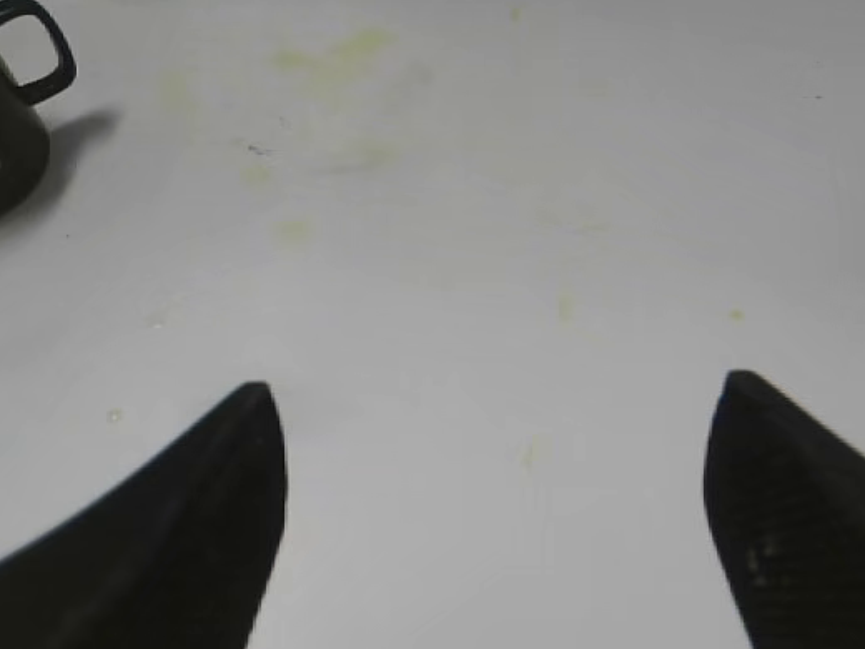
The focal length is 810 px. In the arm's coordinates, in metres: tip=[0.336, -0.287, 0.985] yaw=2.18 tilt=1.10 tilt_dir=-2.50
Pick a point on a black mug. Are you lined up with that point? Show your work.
Black mug: pixel (12, 143)
Going straight down, the gripper lands: below the image
Gap right in the image ≈ -0.237 m
Gap up in the image ≈ 0.239 m
Image right, in the arm's axes = (cos(yaw), sin(yaw)) = (cos(2.18), sin(2.18)) = (-0.572, 0.820)
Image up, in the arm's axes = (-sin(yaw), cos(yaw)) = (-0.820, -0.572)
Move = gap right × image right + gap up × image up = -0.237 × (-0.572, 0.820) + 0.239 × (-0.820, -0.572) = (-0.060, -0.331) m
Target = tip + move = (0.336, -0.287) + (-0.060, -0.331) = (0.276, -0.618) m
Length of the move = √((-0.060)² + (-0.331)²) = 0.336 m
Lined up (within 0.02 m)? 0.336 ≥ 0.02, so no
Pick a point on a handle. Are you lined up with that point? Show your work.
Handle: pixel (12, 9)
Going straight down, the gripper lands: below the image
Gap right in the image ≈ -0.231 m
Gap up in the image ≈ 0.286 m
Image right, in the arm's axes = (cos(yaw), sin(yaw)) = (cos(2.18), sin(2.18)) = (-0.572, 0.820)
Image up, in the arm's axes = (-sin(yaw), cos(yaw)) = (-0.820, -0.572)
Move = gap right × image right + gap up × image up = -0.231 × (-0.572, 0.820) + 0.286 × (-0.820, -0.572) = (-0.102, -0.353) m
Target = tip + move = (0.336, -0.287) + (-0.102, -0.353) = (0.234, -0.640) m
Length of the move = √((-0.102)² + (-0.353)²) = 0.367 m
Lined up (within 0.02 m)? 0.367 ≥ 0.02, so no
